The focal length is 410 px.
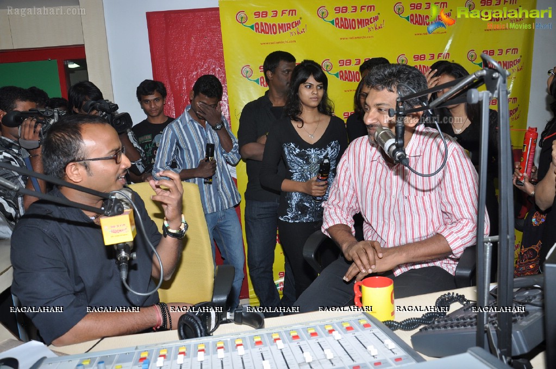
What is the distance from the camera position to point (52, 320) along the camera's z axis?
127cm

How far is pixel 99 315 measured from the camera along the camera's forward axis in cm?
136

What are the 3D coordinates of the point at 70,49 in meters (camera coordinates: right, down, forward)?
(-1.85, -1.21, 3.66)

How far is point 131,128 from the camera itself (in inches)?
129

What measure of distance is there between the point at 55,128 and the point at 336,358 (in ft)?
4.00

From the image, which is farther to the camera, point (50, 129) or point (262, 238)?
point (262, 238)

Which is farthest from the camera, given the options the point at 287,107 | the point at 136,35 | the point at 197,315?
the point at 136,35

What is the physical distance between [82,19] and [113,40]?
0.27m

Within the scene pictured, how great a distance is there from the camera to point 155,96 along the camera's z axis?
10.5 feet

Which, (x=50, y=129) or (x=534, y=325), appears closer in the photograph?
(x=534, y=325)

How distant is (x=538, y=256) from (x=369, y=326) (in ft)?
5.35

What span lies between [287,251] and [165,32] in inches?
80.6

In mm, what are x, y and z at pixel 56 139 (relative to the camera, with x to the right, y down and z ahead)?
(-775, -159, 1430)

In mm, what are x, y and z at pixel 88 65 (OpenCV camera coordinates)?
(-1521, -957, 3279)

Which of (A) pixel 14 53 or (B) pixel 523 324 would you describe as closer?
(B) pixel 523 324

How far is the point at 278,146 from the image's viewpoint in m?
2.67

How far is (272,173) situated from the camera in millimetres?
2689

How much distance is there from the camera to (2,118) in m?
2.33

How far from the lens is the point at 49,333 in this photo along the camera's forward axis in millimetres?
1282

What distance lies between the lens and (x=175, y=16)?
10.9ft

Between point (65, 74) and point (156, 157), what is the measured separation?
1493 millimetres

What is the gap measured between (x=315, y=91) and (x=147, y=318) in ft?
5.95

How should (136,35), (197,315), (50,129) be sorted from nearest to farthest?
(197,315) → (50,129) → (136,35)
